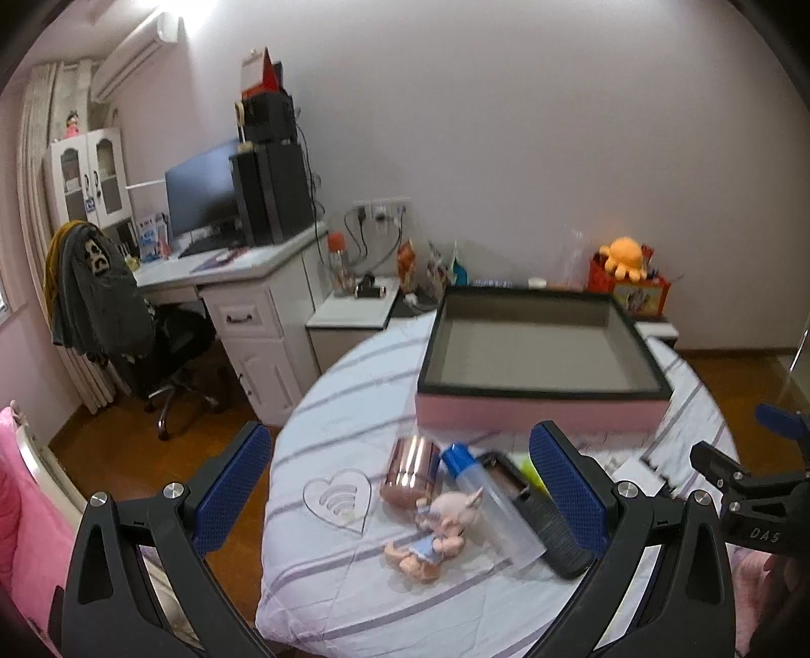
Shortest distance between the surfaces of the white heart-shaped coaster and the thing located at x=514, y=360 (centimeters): 8
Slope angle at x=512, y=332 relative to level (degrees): 1
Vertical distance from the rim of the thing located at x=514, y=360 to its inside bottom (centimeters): 5
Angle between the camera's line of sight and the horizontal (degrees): 32
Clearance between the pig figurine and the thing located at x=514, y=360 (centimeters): 10
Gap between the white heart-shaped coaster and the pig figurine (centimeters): 4
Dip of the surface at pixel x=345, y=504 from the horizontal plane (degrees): 0
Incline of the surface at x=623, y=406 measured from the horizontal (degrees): 85
